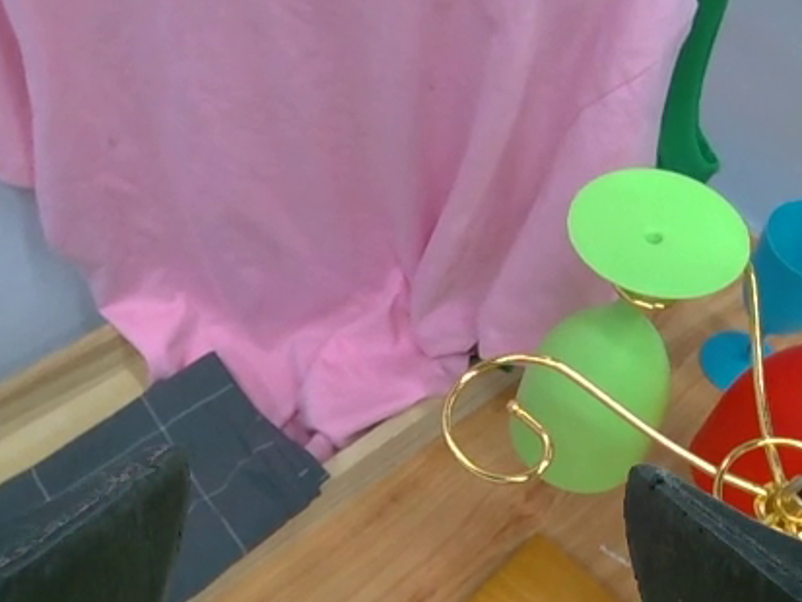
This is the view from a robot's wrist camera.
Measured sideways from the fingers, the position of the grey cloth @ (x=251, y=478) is 11.2 centimetres left.
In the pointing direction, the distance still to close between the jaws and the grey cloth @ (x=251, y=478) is 20.8 centimetres.
